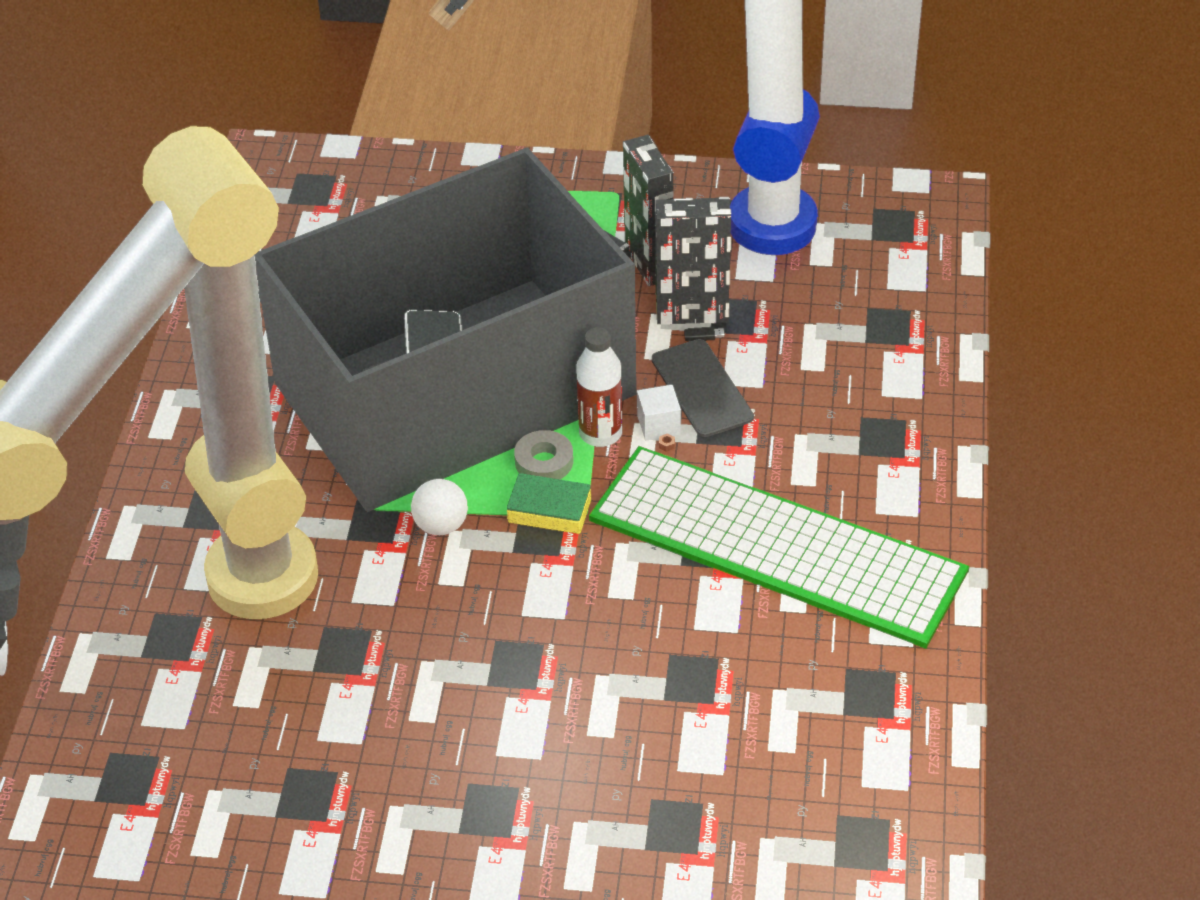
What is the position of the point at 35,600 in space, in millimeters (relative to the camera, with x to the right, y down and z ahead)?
(-949, 253, 3955)

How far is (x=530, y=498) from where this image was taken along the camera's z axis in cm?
280.6

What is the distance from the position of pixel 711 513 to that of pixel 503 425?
0.278m

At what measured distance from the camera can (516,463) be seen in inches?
112.89

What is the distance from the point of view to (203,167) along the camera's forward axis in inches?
91.12

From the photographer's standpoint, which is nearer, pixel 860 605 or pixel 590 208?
pixel 860 605

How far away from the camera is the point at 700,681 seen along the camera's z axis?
2.648m

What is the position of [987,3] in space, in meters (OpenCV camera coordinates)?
(0.834, -0.961, 5.065)

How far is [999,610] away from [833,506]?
1.152m

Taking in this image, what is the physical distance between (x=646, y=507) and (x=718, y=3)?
250.8 centimetres

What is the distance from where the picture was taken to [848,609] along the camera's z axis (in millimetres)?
2698

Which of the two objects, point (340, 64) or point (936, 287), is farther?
point (340, 64)

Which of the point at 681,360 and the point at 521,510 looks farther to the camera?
the point at 681,360

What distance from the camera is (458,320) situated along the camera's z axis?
2917 millimetres

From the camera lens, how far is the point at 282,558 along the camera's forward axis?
2711 millimetres

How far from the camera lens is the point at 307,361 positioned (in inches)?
110.33

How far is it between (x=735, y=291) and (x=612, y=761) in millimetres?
775
